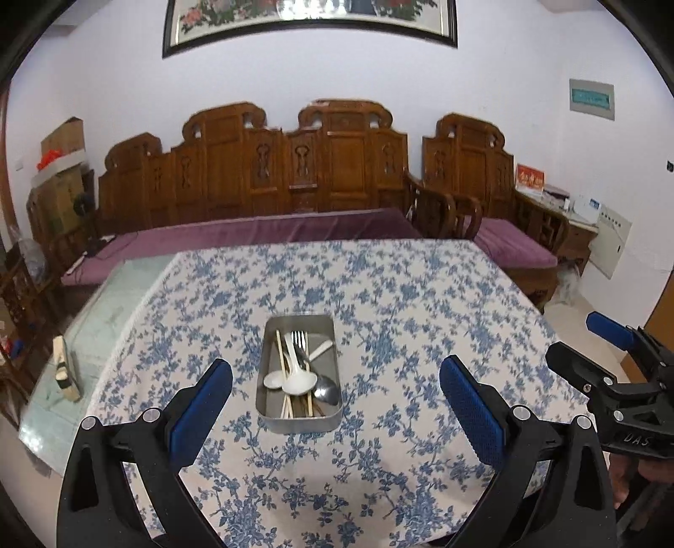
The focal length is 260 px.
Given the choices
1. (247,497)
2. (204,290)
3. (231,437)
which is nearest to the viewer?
(247,497)

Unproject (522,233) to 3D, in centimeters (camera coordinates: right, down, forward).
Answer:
(110.5, -31.8, 123.3)

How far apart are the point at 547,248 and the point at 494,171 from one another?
1.994ft

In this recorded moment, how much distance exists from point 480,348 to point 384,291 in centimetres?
26.5

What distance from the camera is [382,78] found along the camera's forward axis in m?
1.10

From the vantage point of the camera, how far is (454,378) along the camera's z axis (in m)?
0.10

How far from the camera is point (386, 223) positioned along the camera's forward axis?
1.25m

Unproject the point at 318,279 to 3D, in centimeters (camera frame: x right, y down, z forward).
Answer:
(-4.7, -1.8, 65.8)

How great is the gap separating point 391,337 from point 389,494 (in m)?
0.30

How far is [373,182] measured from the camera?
135.8 centimetres

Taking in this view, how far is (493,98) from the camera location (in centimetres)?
112.1

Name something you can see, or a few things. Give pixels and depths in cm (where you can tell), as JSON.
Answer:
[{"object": "metal tray", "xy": [270, 415]}, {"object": "fork", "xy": [299, 344], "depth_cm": 46.6}, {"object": "floral tablecloth", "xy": [421, 295], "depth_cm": 60.6}, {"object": "steel spoon", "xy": [327, 392], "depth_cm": 39.0}]

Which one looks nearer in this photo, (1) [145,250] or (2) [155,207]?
(1) [145,250]

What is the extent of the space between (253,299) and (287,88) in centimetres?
123.6

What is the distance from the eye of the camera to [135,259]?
2.497 ft

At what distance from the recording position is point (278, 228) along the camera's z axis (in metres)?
1.20

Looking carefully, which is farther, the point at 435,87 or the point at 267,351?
the point at 435,87

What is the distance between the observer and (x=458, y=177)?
136.0cm
